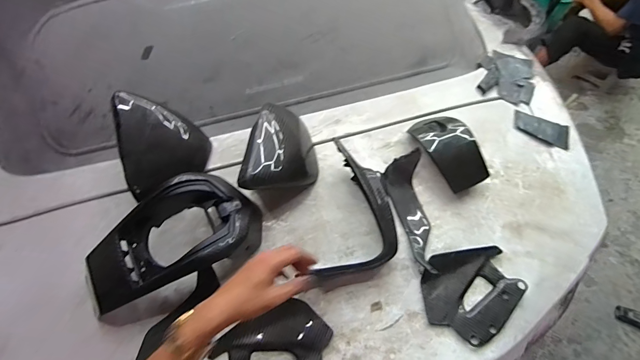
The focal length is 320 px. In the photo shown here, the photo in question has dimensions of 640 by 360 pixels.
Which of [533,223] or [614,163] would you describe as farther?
[614,163]

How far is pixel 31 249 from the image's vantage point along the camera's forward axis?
2.182ft

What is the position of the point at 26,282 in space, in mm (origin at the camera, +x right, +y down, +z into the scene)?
(-582, 204, 644)

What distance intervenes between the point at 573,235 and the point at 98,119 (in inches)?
41.96

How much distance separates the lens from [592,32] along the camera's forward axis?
1.987m

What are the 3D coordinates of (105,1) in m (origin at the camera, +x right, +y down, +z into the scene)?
(-0.437, -0.363, 0.660)

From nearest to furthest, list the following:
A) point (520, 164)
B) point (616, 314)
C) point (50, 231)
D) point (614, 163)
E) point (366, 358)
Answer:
point (366, 358), point (50, 231), point (520, 164), point (616, 314), point (614, 163)

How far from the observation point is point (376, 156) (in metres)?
0.695

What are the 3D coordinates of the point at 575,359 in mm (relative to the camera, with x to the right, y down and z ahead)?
(1108, 779, 1407)

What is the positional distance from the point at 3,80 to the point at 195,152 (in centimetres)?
57.8

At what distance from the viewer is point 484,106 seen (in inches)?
32.23

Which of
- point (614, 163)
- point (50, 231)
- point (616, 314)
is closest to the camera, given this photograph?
point (50, 231)

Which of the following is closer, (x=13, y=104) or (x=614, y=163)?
(x=13, y=104)

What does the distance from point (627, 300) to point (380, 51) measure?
1743 millimetres

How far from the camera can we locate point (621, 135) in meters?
2.100

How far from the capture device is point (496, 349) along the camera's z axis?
53.6 cm

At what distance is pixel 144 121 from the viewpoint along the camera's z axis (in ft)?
1.938

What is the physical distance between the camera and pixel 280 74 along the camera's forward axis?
2.391ft

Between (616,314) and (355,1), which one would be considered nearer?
(355,1)

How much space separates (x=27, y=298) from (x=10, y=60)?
1.649 feet

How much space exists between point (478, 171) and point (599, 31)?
2.076 metres

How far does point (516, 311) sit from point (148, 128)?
2.426 feet

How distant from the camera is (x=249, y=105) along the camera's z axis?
73.5 cm
